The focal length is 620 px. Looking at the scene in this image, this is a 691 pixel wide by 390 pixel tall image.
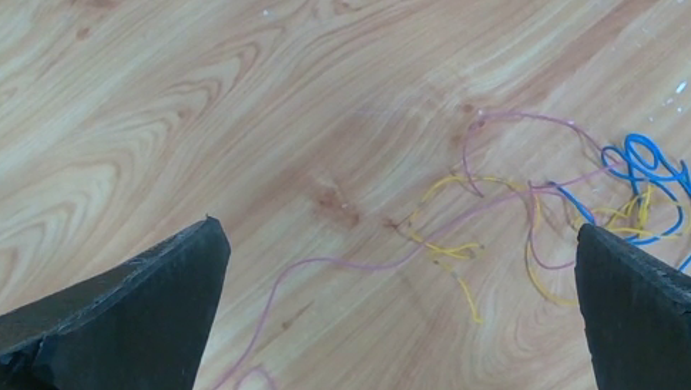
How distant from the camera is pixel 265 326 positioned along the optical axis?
333 millimetres

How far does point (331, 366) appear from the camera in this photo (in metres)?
0.329

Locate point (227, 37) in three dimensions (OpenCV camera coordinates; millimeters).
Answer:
(-66, -89, 352)

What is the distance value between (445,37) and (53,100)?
0.221m

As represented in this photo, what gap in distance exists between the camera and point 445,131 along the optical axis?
340 millimetres

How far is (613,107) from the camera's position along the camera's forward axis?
337 millimetres

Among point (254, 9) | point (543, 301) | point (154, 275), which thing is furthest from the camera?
point (254, 9)

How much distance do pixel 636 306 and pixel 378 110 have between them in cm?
24.7

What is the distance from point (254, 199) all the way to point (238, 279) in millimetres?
43

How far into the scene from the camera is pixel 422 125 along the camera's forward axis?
341 mm

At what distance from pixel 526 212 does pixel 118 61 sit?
24.2 cm

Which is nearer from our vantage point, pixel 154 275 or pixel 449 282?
pixel 154 275

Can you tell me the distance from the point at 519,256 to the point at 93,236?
0.229 m

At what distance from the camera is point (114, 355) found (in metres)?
0.097

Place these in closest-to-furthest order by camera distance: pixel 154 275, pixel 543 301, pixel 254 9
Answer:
1. pixel 154 275
2. pixel 543 301
3. pixel 254 9

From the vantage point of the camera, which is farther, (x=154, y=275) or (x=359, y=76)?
(x=359, y=76)

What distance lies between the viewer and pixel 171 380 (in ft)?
0.395

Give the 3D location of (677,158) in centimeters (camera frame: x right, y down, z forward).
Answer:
(18.8, -2.0, 33.2)

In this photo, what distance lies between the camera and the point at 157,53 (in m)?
0.353

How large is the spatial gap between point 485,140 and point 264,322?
0.155 meters

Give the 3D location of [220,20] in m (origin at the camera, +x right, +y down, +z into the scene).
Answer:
(-0.070, -0.100, 0.353)

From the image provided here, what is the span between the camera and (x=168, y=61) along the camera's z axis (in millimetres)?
352
